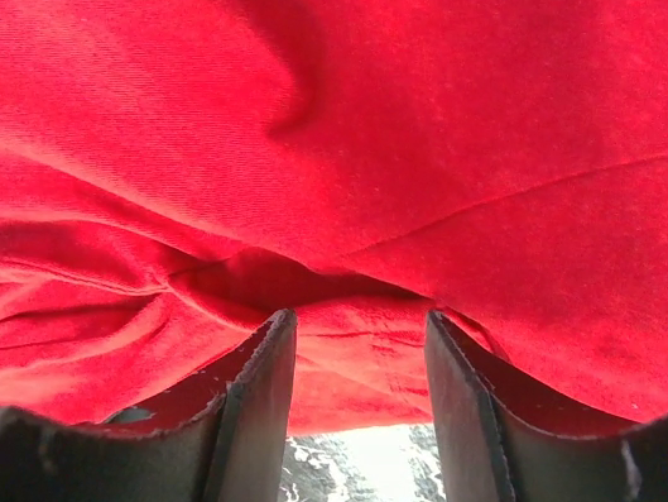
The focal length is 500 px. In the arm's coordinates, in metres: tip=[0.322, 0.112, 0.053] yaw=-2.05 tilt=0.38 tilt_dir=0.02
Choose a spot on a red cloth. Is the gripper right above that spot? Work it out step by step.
Red cloth: at (208, 138)
Spot straight below the gripper: (368, 288)
Offset right in the image ~ -0.048 m
Offset up in the image ~ 0.048 m
Image right, in the arm's axes = (cos(yaw), sin(yaw)) = (cos(-2.05), sin(-2.05)) = (-0.461, -0.887)
Image up, in the arm's axes = (-sin(yaw), cos(yaw)) = (0.887, -0.461)
Move = offset right * image right + offset up * image up = -0.048 * (-0.461, -0.887) + 0.048 * (0.887, -0.461) = (0.065, 0.020) m
New position = tip + move = (0.322, 0.112) + (0.065, 0.020) = (0.387, 0.132) m
Length of the move = sqrt(0.065**2 + 0.020**2) = 0.068 m
Lined up (within 0.02 m)? 0.068 >= 0.02, so no
